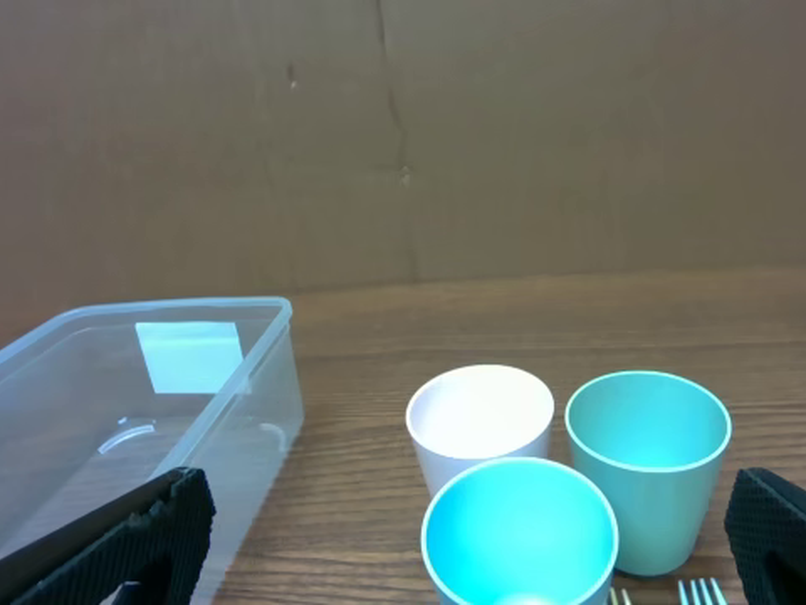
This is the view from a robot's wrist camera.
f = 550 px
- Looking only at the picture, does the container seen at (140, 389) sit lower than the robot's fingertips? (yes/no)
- No.
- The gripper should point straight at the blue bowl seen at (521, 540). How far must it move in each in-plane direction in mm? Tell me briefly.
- Move 27 millimeters to the right and 136 millimeters down.
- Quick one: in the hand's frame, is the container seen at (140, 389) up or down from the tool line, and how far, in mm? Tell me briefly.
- It's 171 millimeters down in the gripper's frame.
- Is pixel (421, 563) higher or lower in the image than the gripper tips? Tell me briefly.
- Pixel (421, 563) is lower in the image.
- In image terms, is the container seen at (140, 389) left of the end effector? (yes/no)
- yes
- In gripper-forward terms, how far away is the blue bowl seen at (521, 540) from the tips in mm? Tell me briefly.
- It's 113 millimeters.
